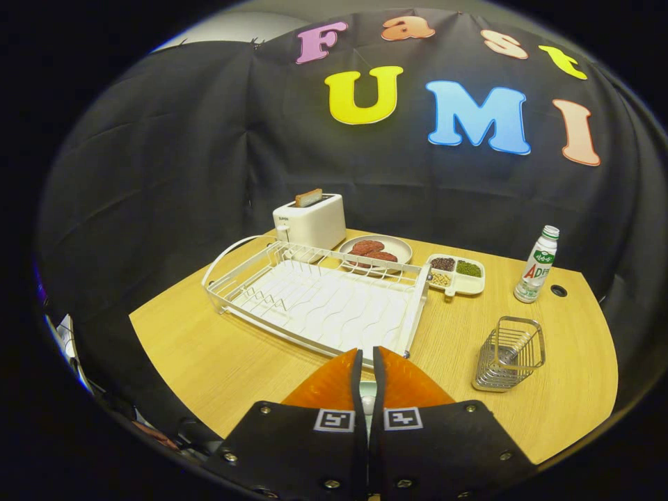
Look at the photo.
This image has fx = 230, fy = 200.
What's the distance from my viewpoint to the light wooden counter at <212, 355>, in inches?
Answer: 13.2 in
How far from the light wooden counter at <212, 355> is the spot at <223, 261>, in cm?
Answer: 41.9 cm
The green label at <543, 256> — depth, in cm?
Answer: 30.9 cm
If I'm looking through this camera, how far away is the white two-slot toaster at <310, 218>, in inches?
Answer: 22.3 in
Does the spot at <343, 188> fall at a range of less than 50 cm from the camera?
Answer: no
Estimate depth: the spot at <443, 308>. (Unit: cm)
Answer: 40.3 cm
